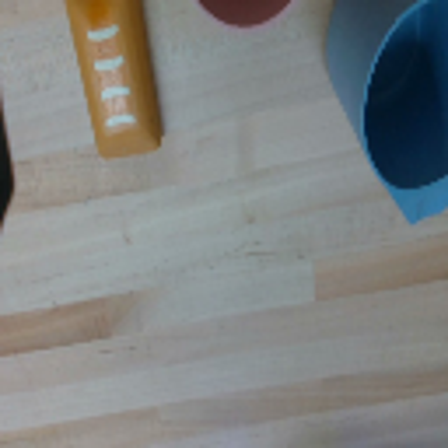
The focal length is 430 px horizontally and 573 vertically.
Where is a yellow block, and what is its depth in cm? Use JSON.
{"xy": [113, 78], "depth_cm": 29.8}
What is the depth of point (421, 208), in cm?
27.8
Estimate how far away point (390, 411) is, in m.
0.442
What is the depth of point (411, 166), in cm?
28.1
